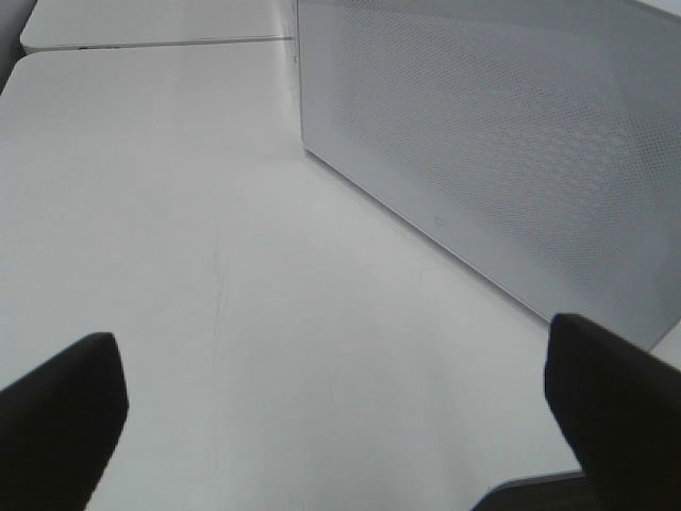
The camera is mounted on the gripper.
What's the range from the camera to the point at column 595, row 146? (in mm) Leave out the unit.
299
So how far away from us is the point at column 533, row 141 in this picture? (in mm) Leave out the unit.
329
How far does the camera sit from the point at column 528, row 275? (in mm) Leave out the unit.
399
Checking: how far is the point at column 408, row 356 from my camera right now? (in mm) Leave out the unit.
399
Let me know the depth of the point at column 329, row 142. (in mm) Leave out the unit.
515
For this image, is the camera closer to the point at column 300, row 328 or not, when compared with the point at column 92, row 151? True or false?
true
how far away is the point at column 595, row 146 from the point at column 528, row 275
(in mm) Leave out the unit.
129
